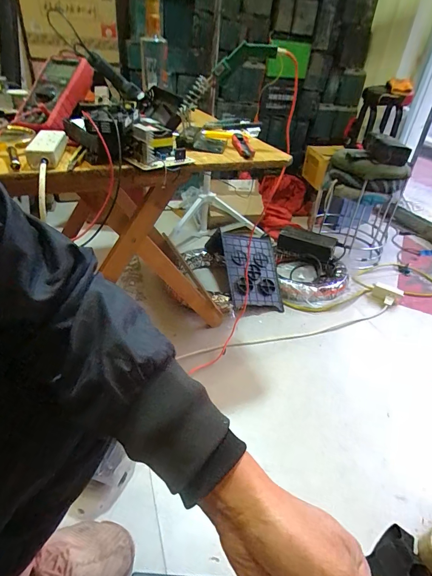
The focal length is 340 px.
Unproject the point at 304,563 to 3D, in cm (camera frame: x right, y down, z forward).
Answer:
(5.7, 17.5, 21.4)

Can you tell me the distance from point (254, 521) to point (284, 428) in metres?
0.641

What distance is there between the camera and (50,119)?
62.9cm

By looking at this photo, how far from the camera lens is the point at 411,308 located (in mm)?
1204

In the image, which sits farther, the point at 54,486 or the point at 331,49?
the point at 331,49

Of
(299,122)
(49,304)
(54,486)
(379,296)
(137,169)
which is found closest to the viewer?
(49,304)

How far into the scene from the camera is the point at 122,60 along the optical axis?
1.377m

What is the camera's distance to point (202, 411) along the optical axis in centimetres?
26.2

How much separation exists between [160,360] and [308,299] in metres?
0.960

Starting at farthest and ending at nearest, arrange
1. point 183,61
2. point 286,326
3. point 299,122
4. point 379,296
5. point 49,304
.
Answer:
1. point 299,122
2. point 183,61
3. point 379,296
4. point 286,326
5. point 49,304

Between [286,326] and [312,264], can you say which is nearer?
[286,326]

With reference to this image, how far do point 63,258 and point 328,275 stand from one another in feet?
3.791

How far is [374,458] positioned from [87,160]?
862mm

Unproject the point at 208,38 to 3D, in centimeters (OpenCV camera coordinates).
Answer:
(-2.5, -87.7, 117.9)

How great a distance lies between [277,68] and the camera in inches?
57.07

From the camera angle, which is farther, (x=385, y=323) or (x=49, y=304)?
(x=385, y=323)

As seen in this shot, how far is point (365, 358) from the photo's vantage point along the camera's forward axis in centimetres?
100.2

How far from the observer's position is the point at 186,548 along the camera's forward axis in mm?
600

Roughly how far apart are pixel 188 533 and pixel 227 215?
1.146 m

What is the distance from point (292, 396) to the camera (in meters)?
0.891

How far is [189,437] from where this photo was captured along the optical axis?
0.828 ft

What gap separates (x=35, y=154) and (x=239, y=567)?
570 mm

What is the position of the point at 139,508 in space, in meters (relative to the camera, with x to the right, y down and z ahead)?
(-0.146, 0.422, 0.643)
